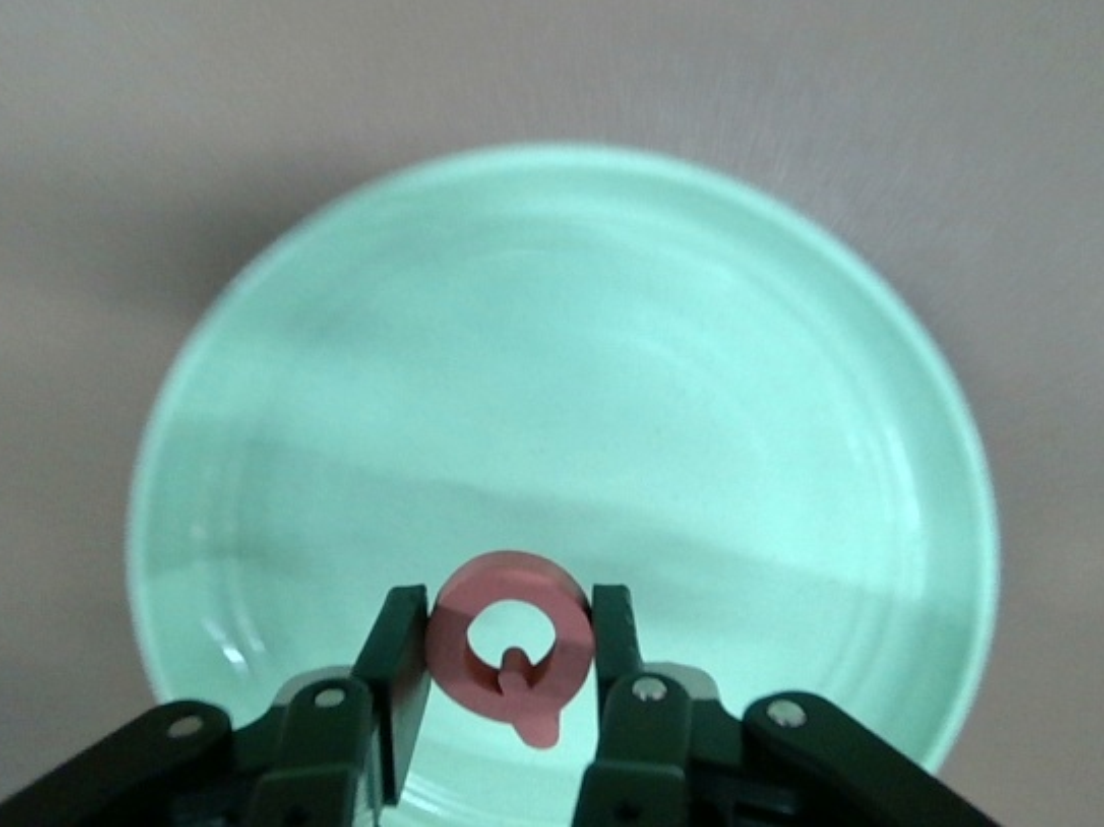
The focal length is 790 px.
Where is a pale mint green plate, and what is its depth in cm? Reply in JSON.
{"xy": [592, 358], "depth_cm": 18.8}
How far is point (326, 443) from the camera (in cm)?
19.2
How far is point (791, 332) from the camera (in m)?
0.183
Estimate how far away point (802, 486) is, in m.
0.191
